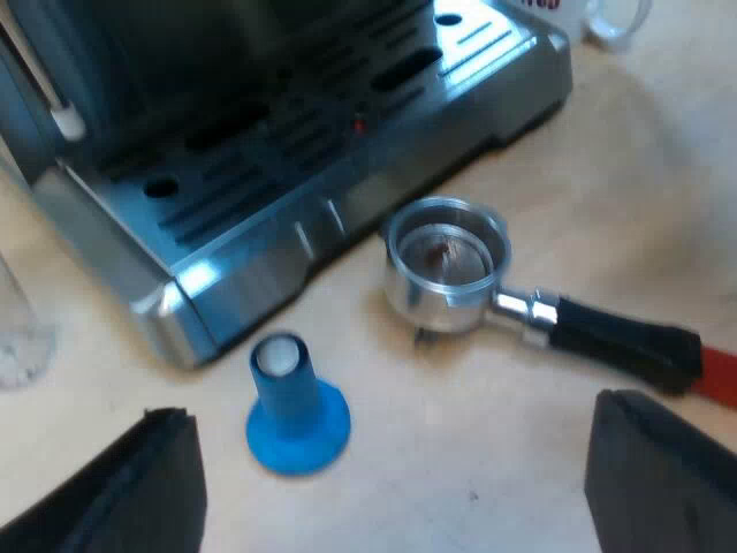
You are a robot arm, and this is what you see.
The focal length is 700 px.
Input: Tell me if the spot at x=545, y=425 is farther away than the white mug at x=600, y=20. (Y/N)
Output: N.
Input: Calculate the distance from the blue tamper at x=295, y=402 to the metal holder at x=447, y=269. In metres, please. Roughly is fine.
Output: 0.10 metres.
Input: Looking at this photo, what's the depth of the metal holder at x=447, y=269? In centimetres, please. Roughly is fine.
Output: 35 centimetres.
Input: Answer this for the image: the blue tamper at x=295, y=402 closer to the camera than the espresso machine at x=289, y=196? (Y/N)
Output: Y.
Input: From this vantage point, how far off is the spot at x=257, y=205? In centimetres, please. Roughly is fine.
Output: 36 centimetres.
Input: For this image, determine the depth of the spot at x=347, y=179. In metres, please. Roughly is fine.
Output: 0.38 metres.
